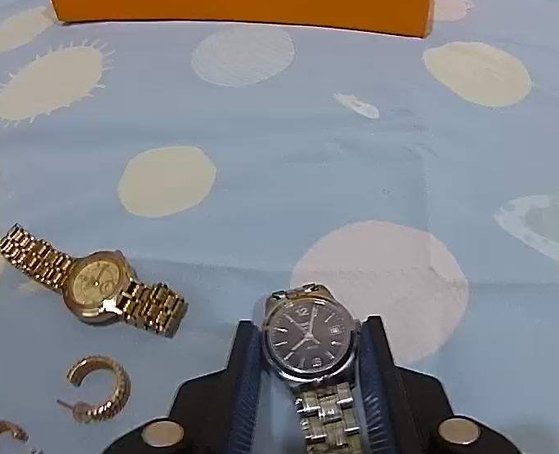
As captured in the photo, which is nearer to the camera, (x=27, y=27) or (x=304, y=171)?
(x=304, y=171)

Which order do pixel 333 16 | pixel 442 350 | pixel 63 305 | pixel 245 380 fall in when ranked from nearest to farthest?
pixel 245 380 → pixel 442 350 → pixel 63 305 → pixel 333 16

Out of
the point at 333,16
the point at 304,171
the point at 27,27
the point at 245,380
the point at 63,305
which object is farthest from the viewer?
the point at 27,27

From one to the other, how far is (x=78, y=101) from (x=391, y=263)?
15.3cm

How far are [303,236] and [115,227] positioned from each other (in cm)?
6.2

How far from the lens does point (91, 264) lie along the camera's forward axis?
14.8 centimetres

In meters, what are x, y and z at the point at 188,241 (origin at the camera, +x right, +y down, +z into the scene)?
(-0.028, 0.004, 0.154)

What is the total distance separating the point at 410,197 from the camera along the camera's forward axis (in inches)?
6.15

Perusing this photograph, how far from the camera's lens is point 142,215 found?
16.2 cm

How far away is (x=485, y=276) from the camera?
0.136 metres

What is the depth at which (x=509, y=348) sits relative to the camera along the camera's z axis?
0.122 metres

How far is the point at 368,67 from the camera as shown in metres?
0.202

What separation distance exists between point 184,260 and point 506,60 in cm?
16.1

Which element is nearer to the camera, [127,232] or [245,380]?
[245,380]

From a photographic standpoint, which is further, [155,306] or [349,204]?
[349,204]

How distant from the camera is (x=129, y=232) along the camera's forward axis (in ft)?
0.521

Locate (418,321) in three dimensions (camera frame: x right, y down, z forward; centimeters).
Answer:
(3.7, 2.5, 13.0)

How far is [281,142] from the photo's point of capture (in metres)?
0.177

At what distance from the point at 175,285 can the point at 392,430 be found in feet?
0.273

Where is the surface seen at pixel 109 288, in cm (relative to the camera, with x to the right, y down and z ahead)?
(-5.0, 1.8, 14.2)

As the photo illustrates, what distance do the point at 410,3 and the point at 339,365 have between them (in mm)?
164

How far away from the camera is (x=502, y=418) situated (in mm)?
110

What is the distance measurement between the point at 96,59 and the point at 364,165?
0.148 meters
